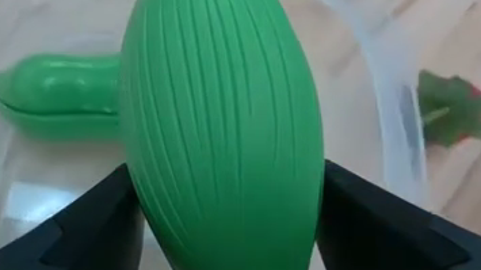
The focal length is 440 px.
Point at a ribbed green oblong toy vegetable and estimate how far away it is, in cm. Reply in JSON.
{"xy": [221, 120], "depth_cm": 7.6}
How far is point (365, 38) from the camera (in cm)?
22.8
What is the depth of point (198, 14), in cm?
8.2
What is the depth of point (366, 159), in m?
0.199
